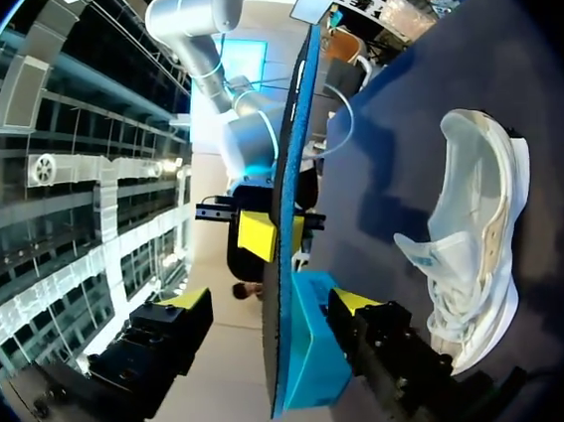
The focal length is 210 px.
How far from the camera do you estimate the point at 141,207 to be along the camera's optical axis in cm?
509.1

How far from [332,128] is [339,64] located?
732 mm

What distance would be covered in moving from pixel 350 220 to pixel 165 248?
7078mm

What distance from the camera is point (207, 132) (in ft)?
5.933

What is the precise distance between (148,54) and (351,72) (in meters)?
5.462

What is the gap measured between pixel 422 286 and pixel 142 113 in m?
6.543

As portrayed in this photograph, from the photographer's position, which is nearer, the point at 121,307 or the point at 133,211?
the point at 121,307

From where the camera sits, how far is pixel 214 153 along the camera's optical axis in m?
2.131

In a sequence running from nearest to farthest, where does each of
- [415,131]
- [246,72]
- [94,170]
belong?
1. [415,131]
2. [246,72]
3. [94,170]

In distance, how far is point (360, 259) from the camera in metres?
0.517

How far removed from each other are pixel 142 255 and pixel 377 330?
6.632 metres

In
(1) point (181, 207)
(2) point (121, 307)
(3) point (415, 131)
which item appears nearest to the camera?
(3) point (415, 131)

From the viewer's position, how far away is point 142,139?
4.821 metres

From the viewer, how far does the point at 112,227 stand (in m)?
3.605

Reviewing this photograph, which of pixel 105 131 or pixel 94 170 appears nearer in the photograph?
pixel 94 170

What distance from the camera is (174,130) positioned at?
6046 millimetres

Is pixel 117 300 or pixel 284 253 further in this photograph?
pixel 117 300

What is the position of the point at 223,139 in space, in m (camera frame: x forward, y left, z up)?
(0.355, 0.105, 0.130)

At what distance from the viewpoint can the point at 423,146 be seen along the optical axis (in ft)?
1.018

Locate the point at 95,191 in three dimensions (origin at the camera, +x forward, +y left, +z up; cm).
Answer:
(317.3, 395.5, 42.8)

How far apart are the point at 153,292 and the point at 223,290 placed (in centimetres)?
471.9

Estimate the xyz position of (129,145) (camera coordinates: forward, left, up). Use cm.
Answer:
(436.3, 405.4, 177.5)

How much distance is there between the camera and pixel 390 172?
1.392 ft
